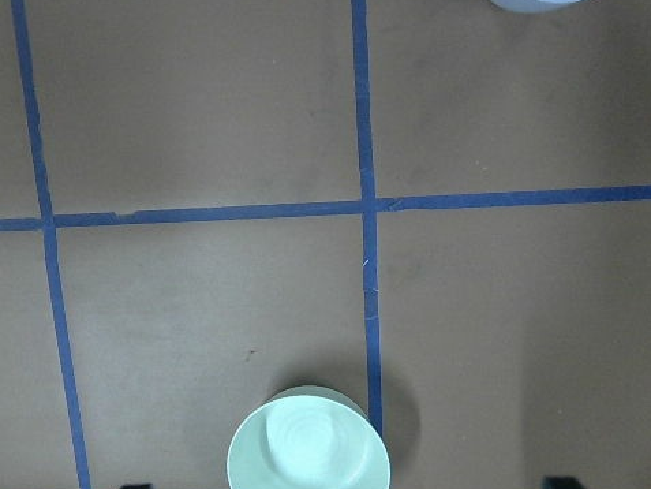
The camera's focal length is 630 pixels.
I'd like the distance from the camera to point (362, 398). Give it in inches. Approximately 19.1 in
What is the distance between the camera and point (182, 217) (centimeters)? Approximately 46.9 cm
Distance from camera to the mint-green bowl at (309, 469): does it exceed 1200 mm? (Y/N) N
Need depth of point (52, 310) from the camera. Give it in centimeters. Approximately 48.9 cm
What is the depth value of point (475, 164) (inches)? Approximately 17.6 in
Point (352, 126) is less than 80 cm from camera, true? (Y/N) Y
